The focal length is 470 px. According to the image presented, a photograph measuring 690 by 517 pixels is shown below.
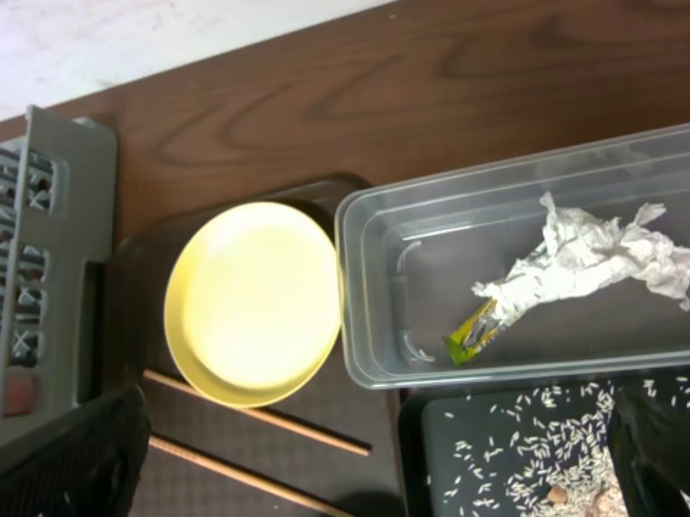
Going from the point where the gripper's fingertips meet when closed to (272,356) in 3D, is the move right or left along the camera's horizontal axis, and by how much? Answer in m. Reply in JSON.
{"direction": "left", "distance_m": 0.071}

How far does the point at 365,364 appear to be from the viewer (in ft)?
1.000

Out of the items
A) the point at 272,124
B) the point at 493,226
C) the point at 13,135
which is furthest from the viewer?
the point at 13,135

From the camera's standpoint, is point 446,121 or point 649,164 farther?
point 446,121

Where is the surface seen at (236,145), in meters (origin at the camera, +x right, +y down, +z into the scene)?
(-0.114, -0.119, 0.500)

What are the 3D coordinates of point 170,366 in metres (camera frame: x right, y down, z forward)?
(-0.171, 0.107, 0.468)

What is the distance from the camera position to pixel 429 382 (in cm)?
30.8

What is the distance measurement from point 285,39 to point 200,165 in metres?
0.165

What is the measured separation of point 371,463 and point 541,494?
0.427 feet

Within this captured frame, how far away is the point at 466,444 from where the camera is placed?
0.354 m

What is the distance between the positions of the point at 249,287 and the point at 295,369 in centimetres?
9.2

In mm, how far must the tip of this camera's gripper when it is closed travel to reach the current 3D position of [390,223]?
280

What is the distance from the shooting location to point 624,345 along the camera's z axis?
0.326 m

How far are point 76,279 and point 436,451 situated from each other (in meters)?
0.397

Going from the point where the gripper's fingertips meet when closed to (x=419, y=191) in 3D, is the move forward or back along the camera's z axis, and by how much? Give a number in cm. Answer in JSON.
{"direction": "forward", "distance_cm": 22.3}

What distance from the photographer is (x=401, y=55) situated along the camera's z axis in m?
0.451

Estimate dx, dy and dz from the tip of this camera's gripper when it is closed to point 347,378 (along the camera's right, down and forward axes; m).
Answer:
(-0.003, 0.068, 0.306)

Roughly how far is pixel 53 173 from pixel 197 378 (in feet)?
0.873

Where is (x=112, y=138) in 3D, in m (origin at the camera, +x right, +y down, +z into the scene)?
(-0.275, -0.143, 0.569)

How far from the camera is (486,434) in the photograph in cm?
35.1

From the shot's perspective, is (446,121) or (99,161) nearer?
(446,121)

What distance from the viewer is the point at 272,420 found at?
0.416 m

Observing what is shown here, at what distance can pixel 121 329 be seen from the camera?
49.9 cm

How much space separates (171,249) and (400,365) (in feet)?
0.897

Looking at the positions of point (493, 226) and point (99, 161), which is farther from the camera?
point (99, 161)

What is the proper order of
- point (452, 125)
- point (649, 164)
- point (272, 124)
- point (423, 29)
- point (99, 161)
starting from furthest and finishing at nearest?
point (99, 161), point (272, 124), point (423, 29), point (452, 125), point (649, 164)

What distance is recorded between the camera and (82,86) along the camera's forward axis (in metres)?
0.591
